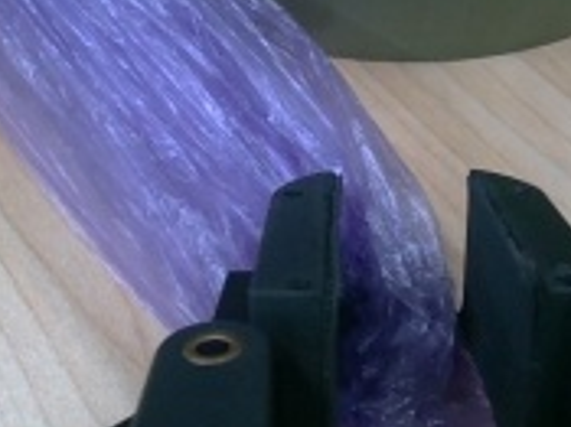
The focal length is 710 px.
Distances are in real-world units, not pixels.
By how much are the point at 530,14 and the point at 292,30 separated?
0.152 feet

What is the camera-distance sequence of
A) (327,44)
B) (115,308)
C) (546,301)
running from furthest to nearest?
(327,44)
(115,308)
(546,301)

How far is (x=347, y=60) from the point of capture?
14.1cm

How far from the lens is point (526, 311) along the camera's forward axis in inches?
2.81

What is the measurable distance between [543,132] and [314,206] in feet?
0.215

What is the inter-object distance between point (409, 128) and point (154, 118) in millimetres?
48

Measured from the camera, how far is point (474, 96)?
0.135 metres

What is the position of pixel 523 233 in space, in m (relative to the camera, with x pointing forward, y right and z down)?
(0.078, 0.027, 0.002)

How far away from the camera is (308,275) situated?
71mm

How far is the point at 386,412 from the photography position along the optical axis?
0.287 ft

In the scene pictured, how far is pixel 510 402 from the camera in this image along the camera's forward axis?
0.250 ft

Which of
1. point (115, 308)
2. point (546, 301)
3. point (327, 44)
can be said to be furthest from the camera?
point (327, 44)

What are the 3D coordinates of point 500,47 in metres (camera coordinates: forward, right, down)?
(0.137, 0.043, -0.033)

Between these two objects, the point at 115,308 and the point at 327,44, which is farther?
the point at 327,44

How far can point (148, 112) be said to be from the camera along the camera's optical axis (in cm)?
11.2

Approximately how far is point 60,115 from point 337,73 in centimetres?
5.0

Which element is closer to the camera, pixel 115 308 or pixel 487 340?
pixel 487 340

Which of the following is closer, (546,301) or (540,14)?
(546,301)

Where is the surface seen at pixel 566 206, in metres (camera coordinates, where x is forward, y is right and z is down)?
(0.121, 0.049, -0.001)

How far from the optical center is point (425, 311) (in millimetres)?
92

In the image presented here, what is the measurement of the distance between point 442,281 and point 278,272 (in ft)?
0.105

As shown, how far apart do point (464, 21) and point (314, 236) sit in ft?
0.232

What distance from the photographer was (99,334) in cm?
11.5
